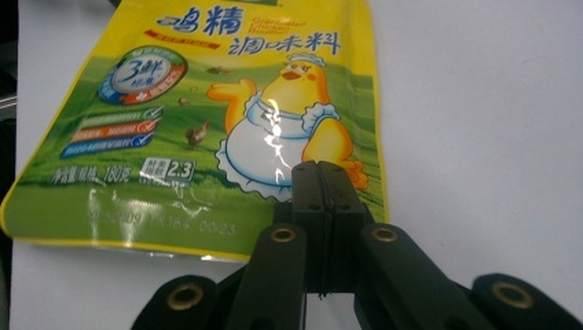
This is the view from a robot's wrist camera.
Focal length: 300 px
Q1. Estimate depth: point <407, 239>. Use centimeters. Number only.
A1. 6.7

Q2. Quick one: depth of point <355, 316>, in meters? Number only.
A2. 0.102

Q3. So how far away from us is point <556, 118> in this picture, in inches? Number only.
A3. 5.7

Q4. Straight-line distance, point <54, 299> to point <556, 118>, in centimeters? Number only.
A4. 23.0

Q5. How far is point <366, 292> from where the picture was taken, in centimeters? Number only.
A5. 6.8

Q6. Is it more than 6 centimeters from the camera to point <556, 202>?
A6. yes

